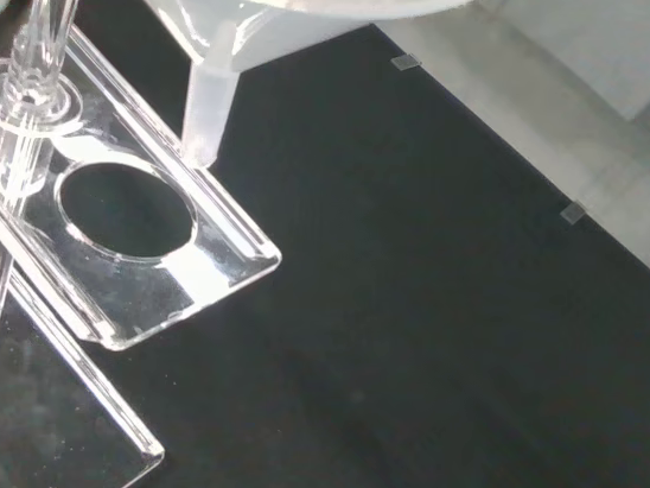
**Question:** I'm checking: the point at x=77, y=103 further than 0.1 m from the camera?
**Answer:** Yep

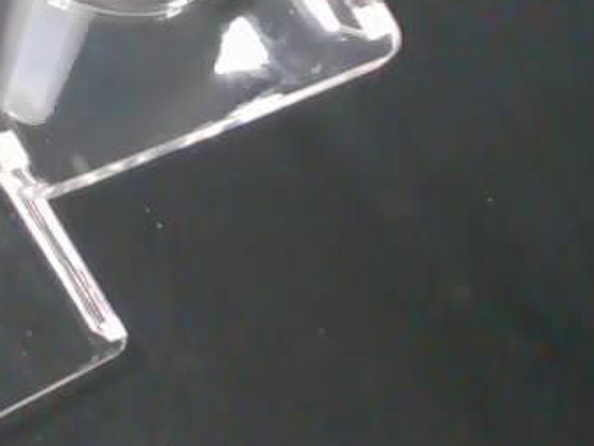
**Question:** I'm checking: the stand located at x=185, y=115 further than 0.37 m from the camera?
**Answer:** Nope

